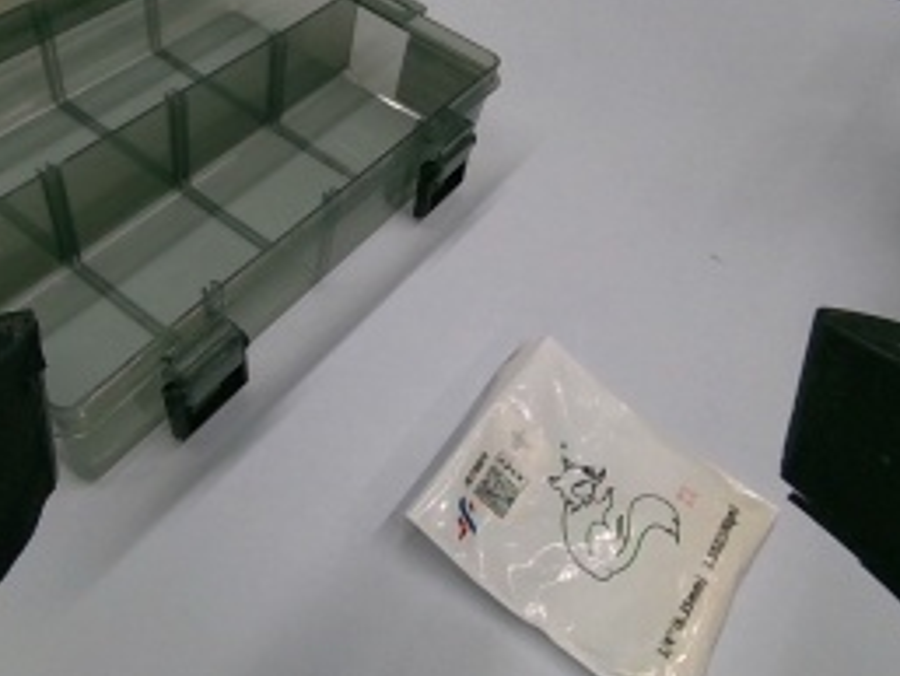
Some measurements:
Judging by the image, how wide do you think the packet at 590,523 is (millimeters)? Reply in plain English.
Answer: The packet at 590,523 measures 85 millimeters across.
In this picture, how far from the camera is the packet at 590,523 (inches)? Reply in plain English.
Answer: The estimated depth of the packet at 590,523 from the camera is 8.4 inches.
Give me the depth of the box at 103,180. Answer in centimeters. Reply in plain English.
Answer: The box at 103,180 has a depth from the camera of 23.1 centimeters.
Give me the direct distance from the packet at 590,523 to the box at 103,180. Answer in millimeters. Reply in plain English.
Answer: The segment joining the packet at 590,523 and the box at 103,180 has a length of 176 millimeters.
